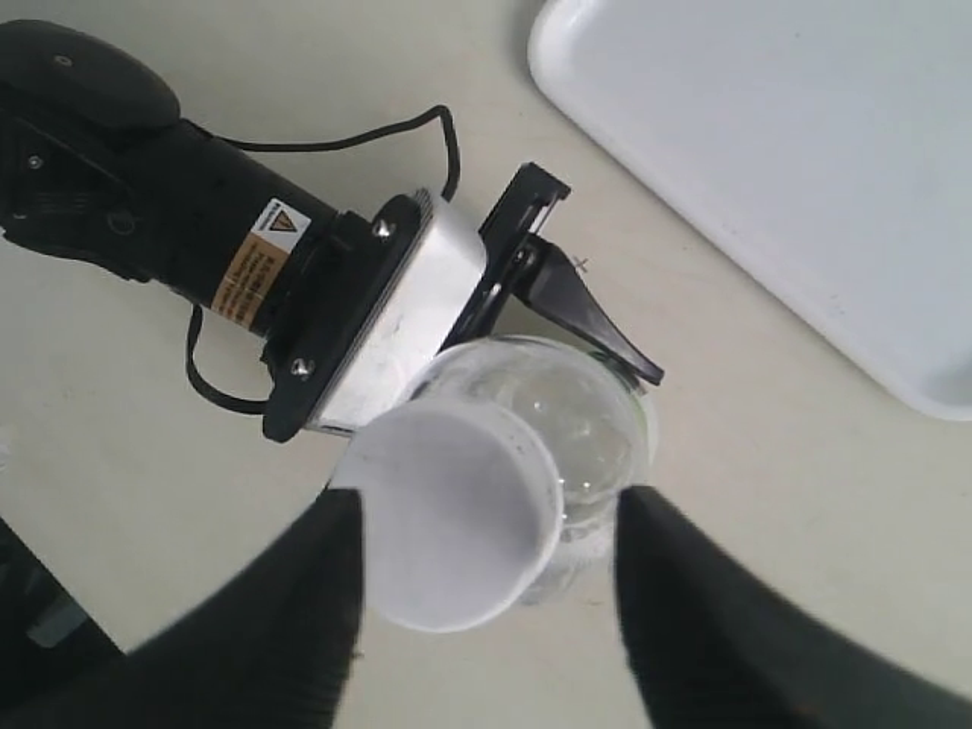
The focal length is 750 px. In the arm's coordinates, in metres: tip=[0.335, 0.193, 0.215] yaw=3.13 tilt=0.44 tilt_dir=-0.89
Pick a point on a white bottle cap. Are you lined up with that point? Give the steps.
White bottle cap: pixel (454, 517)
Spot straight below the gripper: (498, 541)
Offset right in the picture: about -0.007 m
Offset up in the picture: about 0.003 m
Picture right, in the arm's axes = (cos(yaw), sin(yaw)) = (cos(3.13), sin(3.13)) = (-1.000, 0.012)
Picture up, in the arm's axes = (-sin(yaw), cos(yaw)) = (-0.012, -1.000)
Move = offset right * picture right + offset up * picture up = -0.007 * (-1.000, 0.012) + 0.003 * (-0.012, -1.000) = (0.007, -0.003) m
Target = tip + move = (0.335, 0.193) + (0.007, -0.003) = (0.342, 0.190) m
Distance to move = sqrt(0.007^2 + (-0.003)^2) = 0.008 m
Lined up (within 0.02 m)? 0.008 < 0.02, so yes
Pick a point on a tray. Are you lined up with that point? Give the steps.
Tray: pixel (792, 167)
Spot straight below the gripper: (498, 541)
Offset right in the picture: about 0.069 m
Offset up in the picture: about 0.107 m
Picture right, in the arm's axes = (cos(yaw), sin(yaw)) = (cos(3.13), sin(3.13)) = (-1.000, 0.012)
Picture up, in the arm's axes = (-sin(yaw), cos(yaw)) = (-0.012, -1.000)
Move = offset right * picture right + offset up * picture up = 0.069 * (-1.000, 0.012) + 0.107 * (-0.012, -1.000) = (-0.070, -0.106) m
Target = tip + move = (0.335, 0.193) + (-0.070, -0.106) = (0.265, 0.087) m
Distance to move = sqrt((-0.070)^2 + (-0.106)^2) = 0.127 m
Lined up (within 0.02 m)? 0.127 >= 0.02, so no
